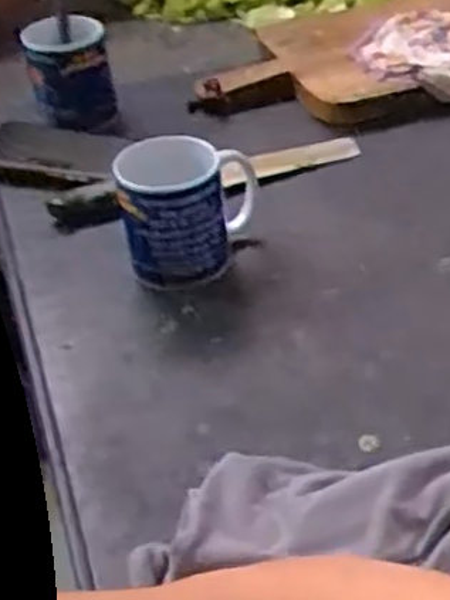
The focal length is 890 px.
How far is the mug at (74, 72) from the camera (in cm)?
89.1
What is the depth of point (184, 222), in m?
0.670
